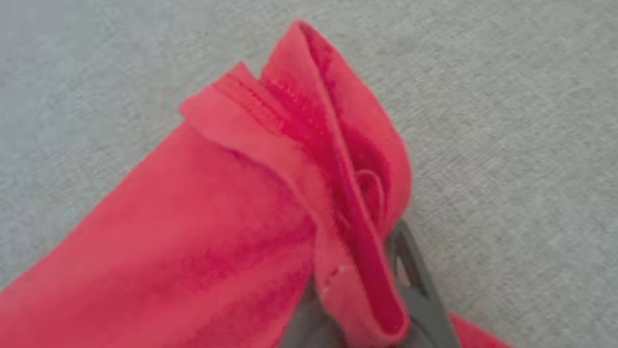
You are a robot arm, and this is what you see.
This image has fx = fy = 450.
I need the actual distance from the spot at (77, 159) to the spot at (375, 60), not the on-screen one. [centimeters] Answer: About 12.8 cm apart.
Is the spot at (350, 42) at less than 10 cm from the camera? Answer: no
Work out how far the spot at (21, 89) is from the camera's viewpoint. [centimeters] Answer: I'd say 23.4 cm.
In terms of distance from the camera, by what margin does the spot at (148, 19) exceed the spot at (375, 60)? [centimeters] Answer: About 4.8 cm further away.
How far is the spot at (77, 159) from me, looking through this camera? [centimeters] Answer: That's 20.0 cm.
